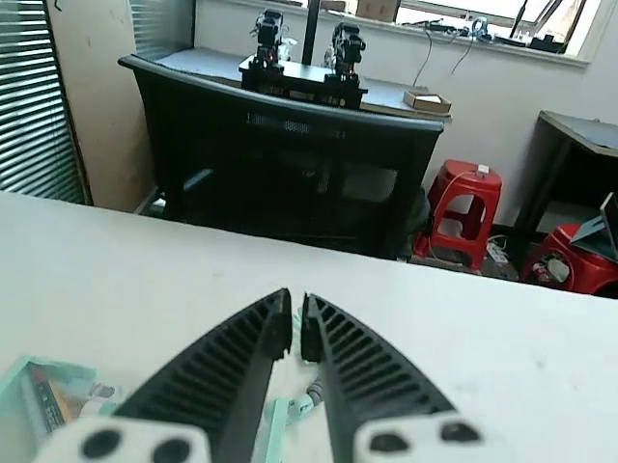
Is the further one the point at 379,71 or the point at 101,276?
the point at 379,71

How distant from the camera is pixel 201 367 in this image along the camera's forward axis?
97mm

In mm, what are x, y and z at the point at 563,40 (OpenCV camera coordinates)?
(1023, -801, 1827)

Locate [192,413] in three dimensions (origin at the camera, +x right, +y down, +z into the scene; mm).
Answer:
(-25, 35, 85)

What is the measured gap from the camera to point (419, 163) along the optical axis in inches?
25.79

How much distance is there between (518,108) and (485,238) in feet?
1.91

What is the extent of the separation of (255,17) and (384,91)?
2.041 ft

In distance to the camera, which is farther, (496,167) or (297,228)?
(496,167)

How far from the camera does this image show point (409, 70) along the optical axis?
184.3cm

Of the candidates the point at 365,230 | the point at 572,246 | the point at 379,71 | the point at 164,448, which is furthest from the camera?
the point at 379,71

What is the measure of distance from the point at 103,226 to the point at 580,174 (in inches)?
75.10

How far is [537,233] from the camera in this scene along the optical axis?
6.799 feet

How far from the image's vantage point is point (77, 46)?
100.7cm

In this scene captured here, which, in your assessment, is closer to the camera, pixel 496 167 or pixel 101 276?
pixel 101 276

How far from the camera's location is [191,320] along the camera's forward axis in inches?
16.69

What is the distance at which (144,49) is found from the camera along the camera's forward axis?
141.3 centimetres

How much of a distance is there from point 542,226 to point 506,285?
1.72 m

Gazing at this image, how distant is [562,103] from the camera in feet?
6.06

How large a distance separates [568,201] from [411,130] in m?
1.64

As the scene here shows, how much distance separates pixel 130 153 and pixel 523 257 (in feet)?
5.34

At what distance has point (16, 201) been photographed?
21.81 inches

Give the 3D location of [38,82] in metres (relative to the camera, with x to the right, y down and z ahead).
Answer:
(-0.630, -0.335, 0.976)

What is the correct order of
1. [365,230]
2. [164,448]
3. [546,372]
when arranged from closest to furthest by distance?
[164,448]
[546,372]
[365,230]
